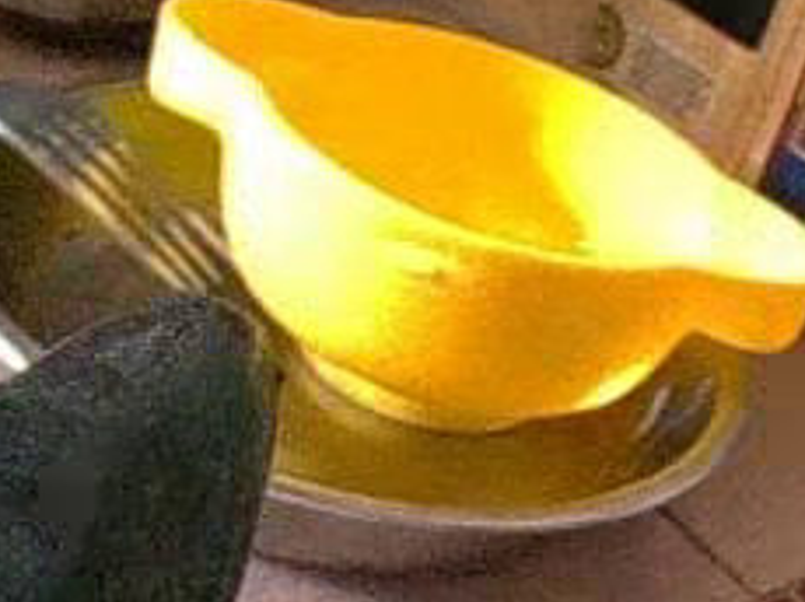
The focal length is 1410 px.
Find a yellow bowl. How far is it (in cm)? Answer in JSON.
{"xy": [484, 243], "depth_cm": 24.2}
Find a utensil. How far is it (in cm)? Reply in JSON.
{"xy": [369, 516], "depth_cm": 22.1}
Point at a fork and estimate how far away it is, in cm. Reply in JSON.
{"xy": [50, 124], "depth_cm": 28.3}
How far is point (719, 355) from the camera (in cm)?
29.1
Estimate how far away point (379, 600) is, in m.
0.245
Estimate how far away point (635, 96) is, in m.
0.392
